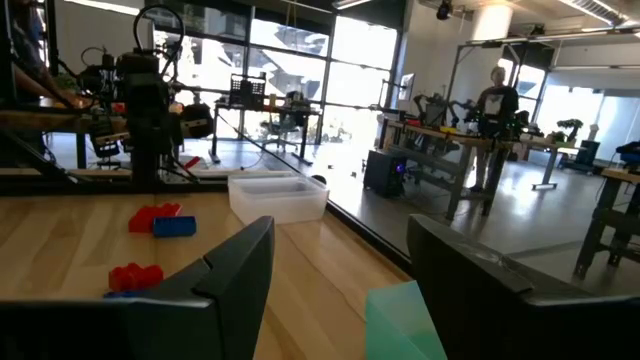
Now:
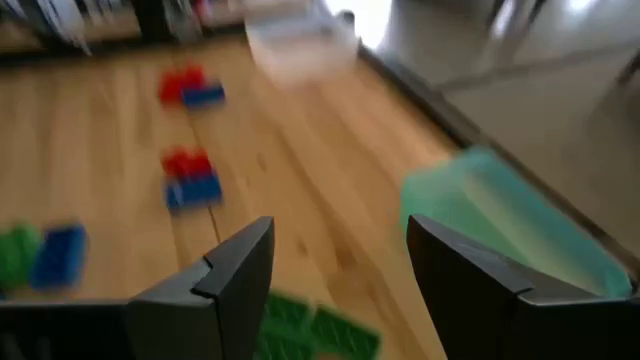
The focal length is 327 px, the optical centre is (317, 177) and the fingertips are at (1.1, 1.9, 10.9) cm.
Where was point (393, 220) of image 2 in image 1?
[361, 352]
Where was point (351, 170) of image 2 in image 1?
[313, 303]
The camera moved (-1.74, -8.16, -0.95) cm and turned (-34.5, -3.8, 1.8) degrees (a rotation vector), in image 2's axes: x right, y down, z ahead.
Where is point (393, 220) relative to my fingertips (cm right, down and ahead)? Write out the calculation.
Same point in image 1: (361, 352)
Lens distortion: small
Without the rotation = (361, 352) rotated by (34.5, 3.8, -1.8) degrees = (380, 140)
Parallax in y = 140 − 220 = -80 px
Pixels from centre = 140 − 177 = -37 px
Depth = (focal length × move down − pixels from centre × move ahead) / parallax = (327 × (-8.16) − (-37) × (-0.95)) / (-80) = (-2668.32 − 35.15) / (-80) = -2703.47 / (-80) = 33.8 cm
Right of the camera = (x − centre x) × depth / focal length = (393 − 317) × 33.8 / 327 = 7.9 cm
Down from the camera = (y − centre y) × depth / focal length = (220 − 177) × 33.8 / 327 = 4.4 cm
Offset = (right, down, depth) − fingertips = (7.9, 4.4, 33.8) − (1.1, 1.9, 10.9) = (6.8, 2.5, 22.9) cm
If I closed now, would that point be between the fingertips? no
